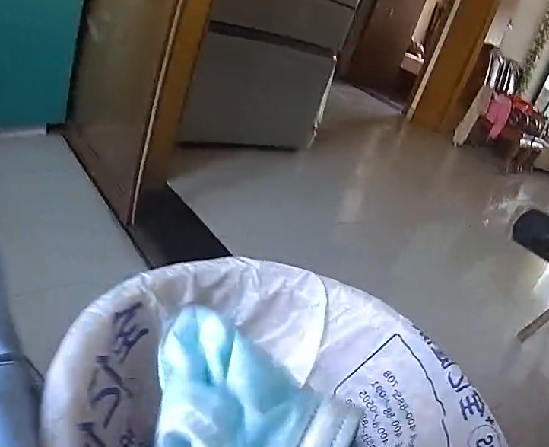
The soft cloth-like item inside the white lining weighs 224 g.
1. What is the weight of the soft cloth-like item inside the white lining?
It weighs 224 g.
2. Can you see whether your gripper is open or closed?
No, my gripper's fingers aren't clearly visible here, so I can't tell.
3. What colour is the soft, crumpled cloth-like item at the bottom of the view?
It is light blue.
4. What is the distance between the camera and the white printed bag @ (423, 378)? Measure in m.
About 0.31 m from the camera.
5. Work out how far the spot at (463, 332) is from the camera's viewpoint. Measure in m.
Its depth is about 1.31 m.
6. Does the spot at (490, 279) lie beyond 3.8 m of the camera?
no
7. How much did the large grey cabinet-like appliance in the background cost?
Can't tell from the photo.
8. Does the camera see the spot at (297, 101) from a shorter distance than the spot at (505, 383)?
no
